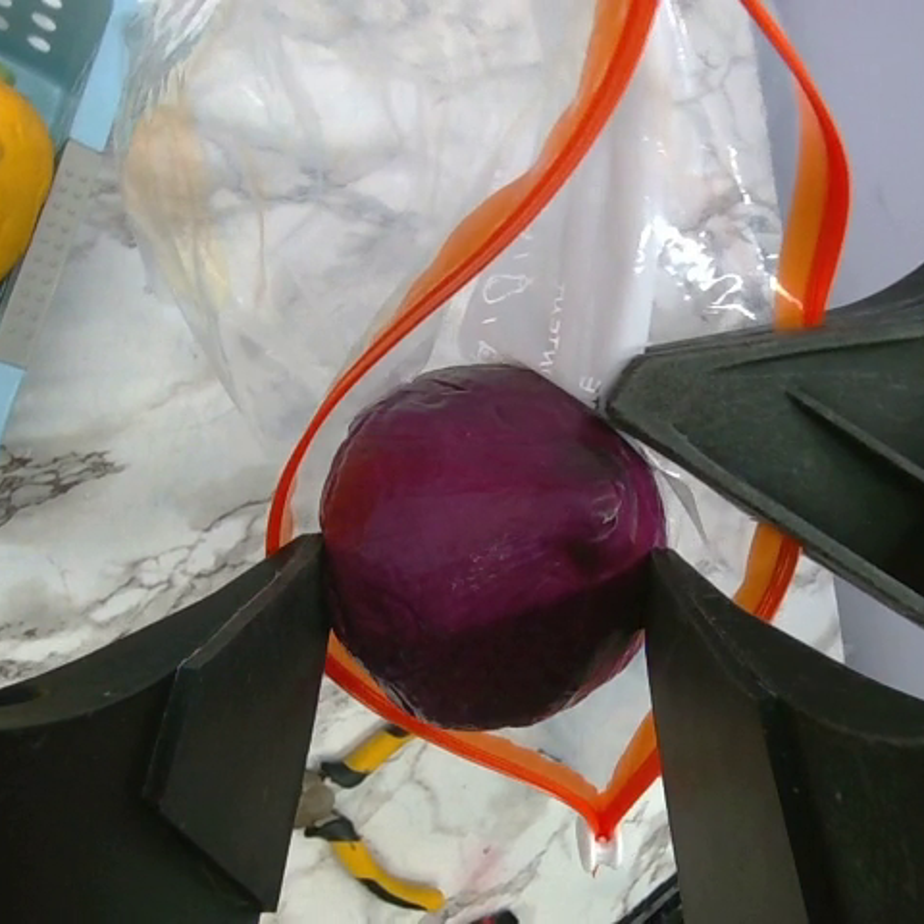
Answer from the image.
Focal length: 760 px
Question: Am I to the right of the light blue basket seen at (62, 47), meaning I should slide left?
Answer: Yep

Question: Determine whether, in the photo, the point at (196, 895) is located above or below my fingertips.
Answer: Below

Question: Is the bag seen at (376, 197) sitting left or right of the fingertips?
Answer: Left

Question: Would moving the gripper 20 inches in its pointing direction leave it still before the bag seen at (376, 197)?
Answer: Nope

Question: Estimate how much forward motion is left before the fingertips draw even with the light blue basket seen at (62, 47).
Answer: 23.6 centimeters

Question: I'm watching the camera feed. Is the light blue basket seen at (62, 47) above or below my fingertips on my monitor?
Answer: Above

